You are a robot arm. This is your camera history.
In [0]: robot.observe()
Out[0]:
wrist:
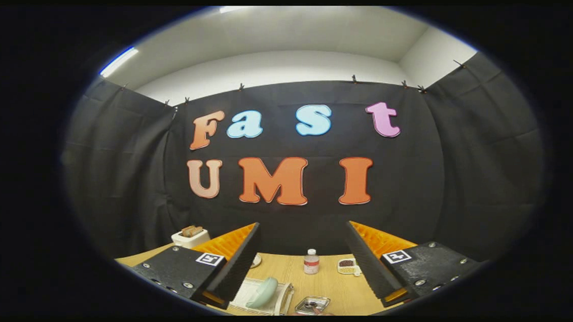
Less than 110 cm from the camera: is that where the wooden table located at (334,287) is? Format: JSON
{"value": true}
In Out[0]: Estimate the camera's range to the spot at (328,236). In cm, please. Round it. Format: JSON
{"value_cm": 71}
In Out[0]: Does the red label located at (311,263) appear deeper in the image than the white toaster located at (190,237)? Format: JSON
{"value": false}
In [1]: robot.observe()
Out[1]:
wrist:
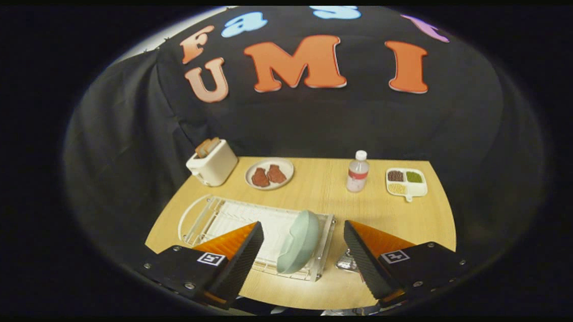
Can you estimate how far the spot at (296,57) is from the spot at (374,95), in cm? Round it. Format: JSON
{"value_cm": 32}
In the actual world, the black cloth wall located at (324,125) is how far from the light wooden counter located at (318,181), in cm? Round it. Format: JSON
{"value_cm": 26}
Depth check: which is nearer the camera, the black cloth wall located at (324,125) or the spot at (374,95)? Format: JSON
{"value": "spot at (374,95)"}
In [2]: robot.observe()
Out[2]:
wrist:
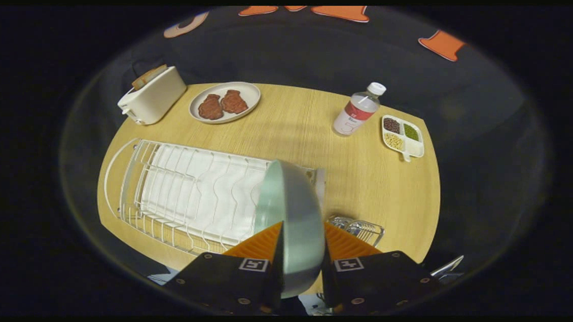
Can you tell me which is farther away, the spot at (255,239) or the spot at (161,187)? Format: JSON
{"value": "spot at (161,187)"}
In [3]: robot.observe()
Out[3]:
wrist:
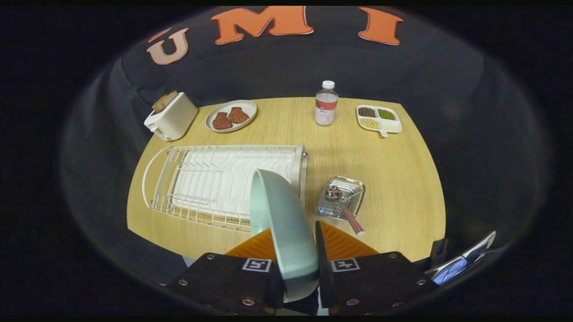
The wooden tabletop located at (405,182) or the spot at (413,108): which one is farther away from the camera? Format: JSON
{"value": "spot at (413,108)"}
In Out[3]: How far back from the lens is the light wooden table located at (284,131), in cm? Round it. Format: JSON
{"value_cm": 50}
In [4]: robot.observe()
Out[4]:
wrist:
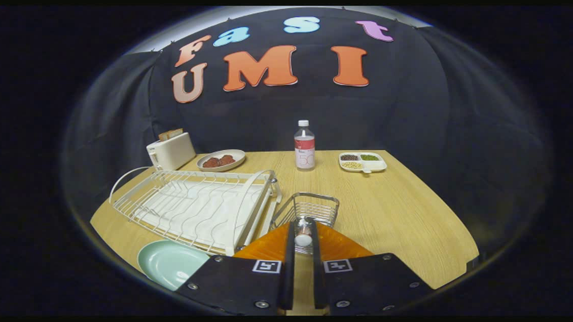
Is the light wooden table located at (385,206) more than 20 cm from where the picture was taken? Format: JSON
{"value": true}
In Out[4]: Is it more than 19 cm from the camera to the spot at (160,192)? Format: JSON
{"value": true}
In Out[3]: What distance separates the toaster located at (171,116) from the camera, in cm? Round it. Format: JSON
{"value_cm": 47}
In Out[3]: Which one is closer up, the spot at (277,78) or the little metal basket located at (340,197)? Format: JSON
{"value": "little metal basket located at (340,197)"}
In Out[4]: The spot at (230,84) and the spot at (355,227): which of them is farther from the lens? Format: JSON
{"value": "spot at (230,84)"}
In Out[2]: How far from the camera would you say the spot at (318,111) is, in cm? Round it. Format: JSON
{"value_cm": 41}
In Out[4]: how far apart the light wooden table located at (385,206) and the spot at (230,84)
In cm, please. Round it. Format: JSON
{"value_cm": 80}
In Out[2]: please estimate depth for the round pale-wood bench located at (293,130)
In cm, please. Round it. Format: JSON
{"value_cm": 38}
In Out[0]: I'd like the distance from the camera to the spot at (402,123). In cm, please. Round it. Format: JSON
{"value_cm": 75}
